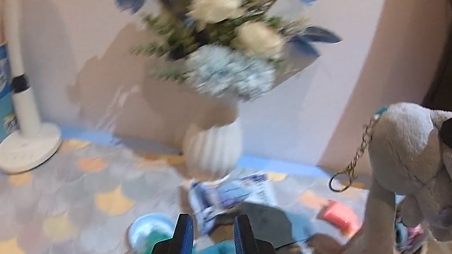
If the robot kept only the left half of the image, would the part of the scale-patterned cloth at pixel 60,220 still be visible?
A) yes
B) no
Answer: A) yes
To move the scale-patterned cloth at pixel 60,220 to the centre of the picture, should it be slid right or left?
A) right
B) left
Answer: A) right
